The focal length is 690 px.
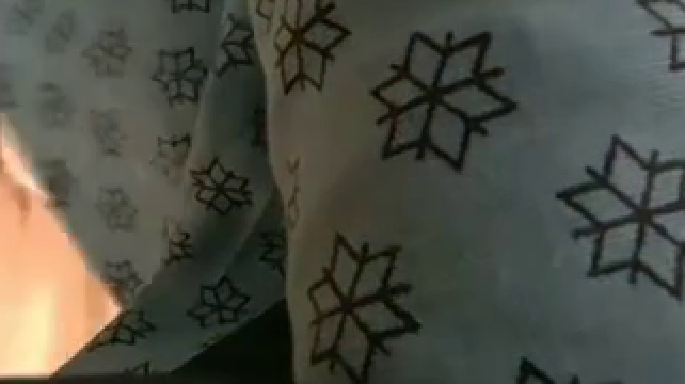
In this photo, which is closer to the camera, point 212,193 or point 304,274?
point 304,274

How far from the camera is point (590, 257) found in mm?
55

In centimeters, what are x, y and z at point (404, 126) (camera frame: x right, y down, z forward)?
(0.6, -0.6, 6.2)

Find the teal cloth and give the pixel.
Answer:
[538, 376]

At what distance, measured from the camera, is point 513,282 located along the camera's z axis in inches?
2.21

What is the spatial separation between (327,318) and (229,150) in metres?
0.053

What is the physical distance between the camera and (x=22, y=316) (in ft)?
1.200

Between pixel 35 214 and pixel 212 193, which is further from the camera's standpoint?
pixel 35 214

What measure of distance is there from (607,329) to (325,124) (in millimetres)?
32

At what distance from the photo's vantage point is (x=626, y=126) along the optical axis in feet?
0.183

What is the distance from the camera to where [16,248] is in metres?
0.366

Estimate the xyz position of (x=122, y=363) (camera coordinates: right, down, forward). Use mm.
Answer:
(-30, 24, 109)

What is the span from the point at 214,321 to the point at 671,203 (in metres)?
0.073

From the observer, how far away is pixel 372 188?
0.063m

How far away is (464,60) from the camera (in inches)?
2.34

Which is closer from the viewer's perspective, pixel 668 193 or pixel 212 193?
pixel 668 193

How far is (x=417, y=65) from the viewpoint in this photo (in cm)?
6.2

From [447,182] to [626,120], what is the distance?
0.64 inches
